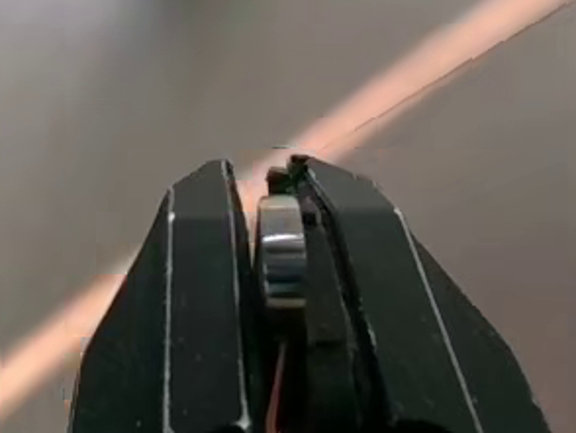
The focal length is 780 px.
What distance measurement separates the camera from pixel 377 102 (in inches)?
12.40

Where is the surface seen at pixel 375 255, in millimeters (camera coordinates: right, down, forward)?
(8, 4, 76)

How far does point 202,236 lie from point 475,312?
26mm

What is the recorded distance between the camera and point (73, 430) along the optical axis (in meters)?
0.062

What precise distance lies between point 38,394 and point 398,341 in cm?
32.2

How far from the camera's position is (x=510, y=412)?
66mm

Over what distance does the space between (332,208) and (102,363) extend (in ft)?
0.096

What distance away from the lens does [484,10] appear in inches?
11.90

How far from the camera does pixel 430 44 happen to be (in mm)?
311

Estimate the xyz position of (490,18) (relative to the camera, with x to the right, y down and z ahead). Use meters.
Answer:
(0.077, -0.075, 0.299)

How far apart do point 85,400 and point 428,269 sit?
0.110ft

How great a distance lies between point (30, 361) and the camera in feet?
1.211

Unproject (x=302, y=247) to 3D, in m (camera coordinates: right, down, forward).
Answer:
(0.001, 0.003, 0.073)

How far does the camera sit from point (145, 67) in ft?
1.368

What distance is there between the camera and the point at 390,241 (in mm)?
79

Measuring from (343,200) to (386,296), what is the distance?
16 millimetres

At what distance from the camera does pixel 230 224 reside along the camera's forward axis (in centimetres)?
8.1
